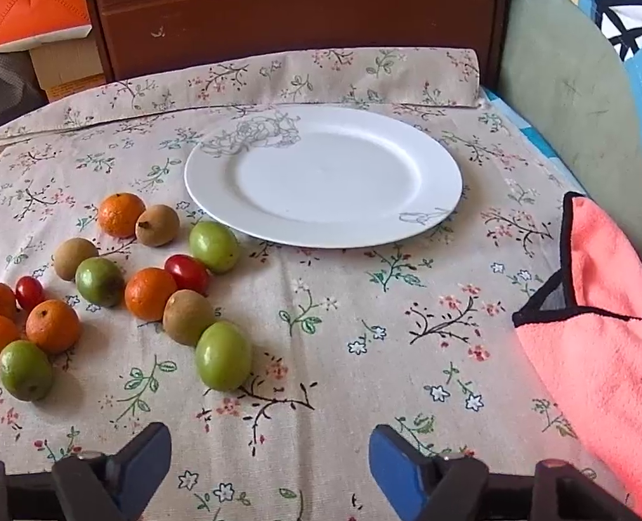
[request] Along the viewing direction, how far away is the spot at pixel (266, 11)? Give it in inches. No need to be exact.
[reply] 18 in
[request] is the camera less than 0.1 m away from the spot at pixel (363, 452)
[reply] nope
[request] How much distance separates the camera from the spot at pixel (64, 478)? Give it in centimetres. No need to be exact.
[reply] 7 cm
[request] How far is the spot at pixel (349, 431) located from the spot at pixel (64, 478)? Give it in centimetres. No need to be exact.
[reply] 15 cm
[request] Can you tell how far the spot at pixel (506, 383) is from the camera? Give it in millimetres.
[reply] 227 mm
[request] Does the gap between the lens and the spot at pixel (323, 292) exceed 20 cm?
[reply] yep
